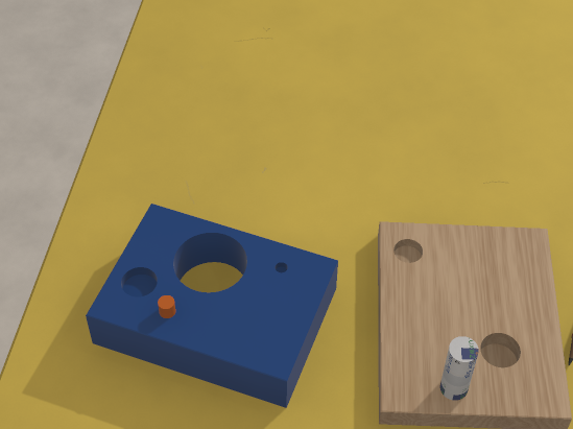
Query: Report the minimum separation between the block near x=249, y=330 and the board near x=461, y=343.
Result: 24mm.
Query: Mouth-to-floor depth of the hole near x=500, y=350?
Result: 12mm.
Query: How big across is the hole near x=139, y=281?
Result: 20mm.
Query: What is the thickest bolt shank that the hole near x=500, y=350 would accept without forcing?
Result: 22mm.
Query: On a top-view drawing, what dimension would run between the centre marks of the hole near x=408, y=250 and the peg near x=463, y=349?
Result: 91mm.
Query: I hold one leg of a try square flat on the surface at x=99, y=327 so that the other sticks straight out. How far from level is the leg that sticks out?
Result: 0°.
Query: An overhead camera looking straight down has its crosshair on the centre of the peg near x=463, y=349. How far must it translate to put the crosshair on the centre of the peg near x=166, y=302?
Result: 158mm.
